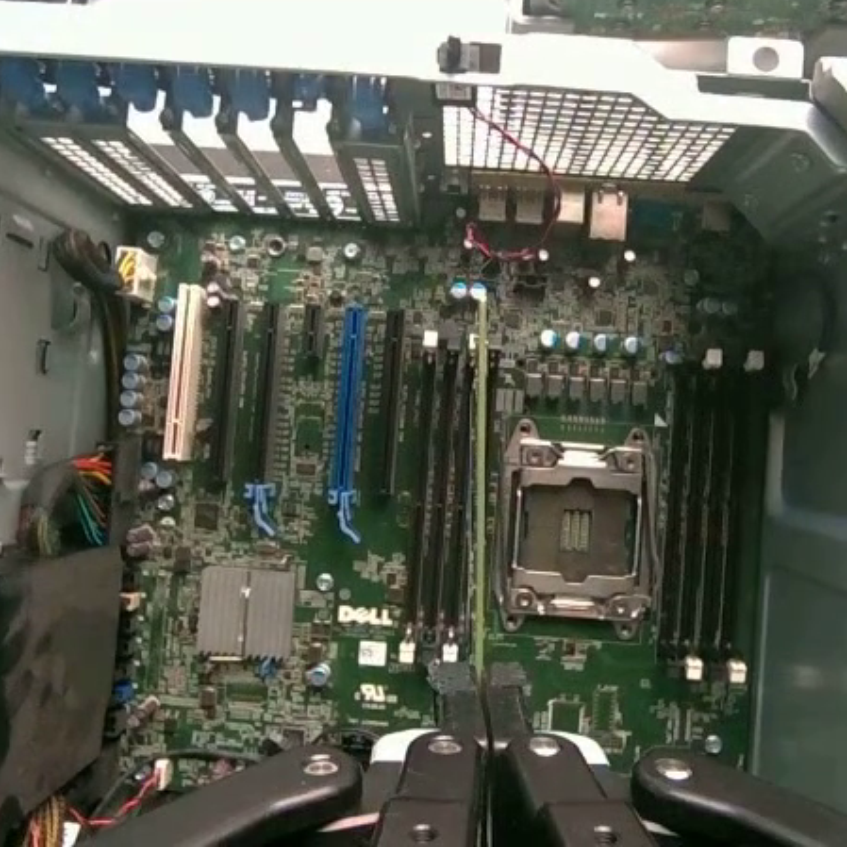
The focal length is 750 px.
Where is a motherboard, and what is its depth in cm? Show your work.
Position in the image: (440, 451)
Edges: (143, 479), (750, 487)
Size in pixels = √((750 − 143)² + (487 − 479)²) = 607 px
Actual size ≈ 29.8 cm
Distance from the camera = focal length × actual size / size in pixels = 750 × 29.8 / 607 = 36.8 cm
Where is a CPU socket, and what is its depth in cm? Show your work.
Position in the image: (576, 498)
Edges: (572, 617), (579, 444)
Size in pixels = √((579 − 572)² + (617 − 444)²) = 173 px
Actual size ≈ 8.4 cm
Distance from the camera = focal length × actual size / size in pixels = 750 × 8.4 / 173 = 36.4 cm
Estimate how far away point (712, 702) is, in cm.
36.0
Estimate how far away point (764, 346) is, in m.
0.366
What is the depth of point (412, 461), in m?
0.368
